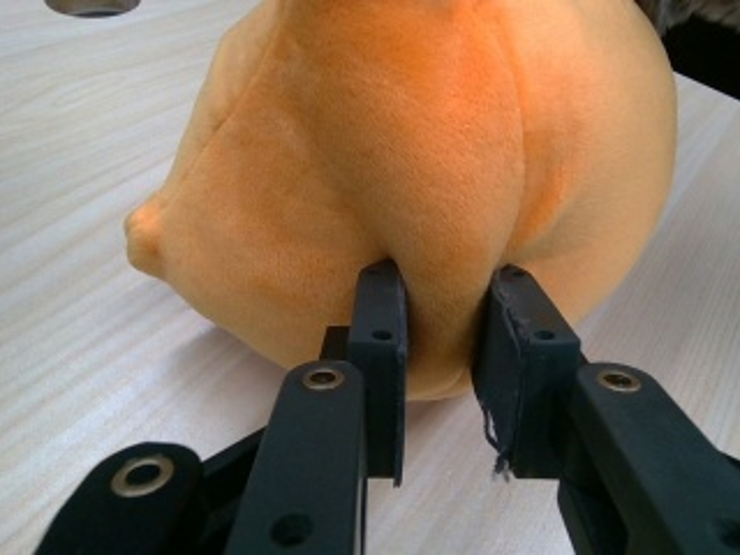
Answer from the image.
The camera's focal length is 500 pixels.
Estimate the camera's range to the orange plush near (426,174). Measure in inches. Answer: 3.2
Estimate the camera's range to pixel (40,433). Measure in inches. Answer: 5.5
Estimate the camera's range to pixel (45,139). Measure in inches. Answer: 8.5
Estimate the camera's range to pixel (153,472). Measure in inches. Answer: 2.4
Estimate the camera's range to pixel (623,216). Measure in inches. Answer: 4.1
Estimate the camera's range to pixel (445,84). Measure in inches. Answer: 3.1
